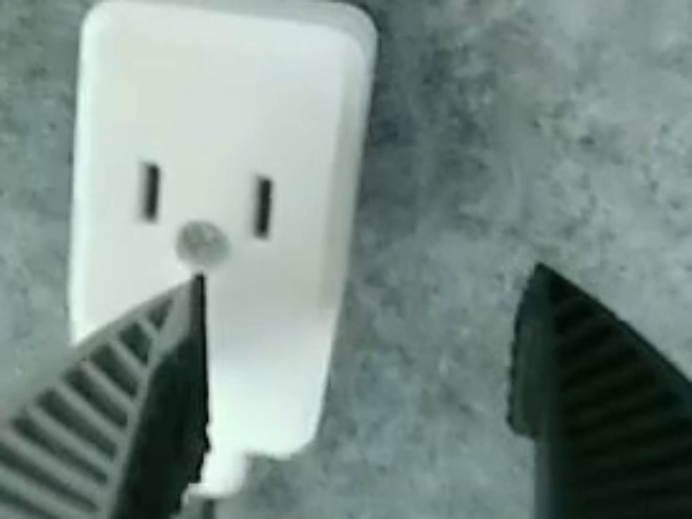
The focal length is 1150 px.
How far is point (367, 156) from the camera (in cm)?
12.7
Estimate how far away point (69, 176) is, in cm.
13.2
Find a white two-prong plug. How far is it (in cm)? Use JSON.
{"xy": [220, 97], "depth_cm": 11.3}
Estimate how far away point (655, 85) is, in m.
0.122
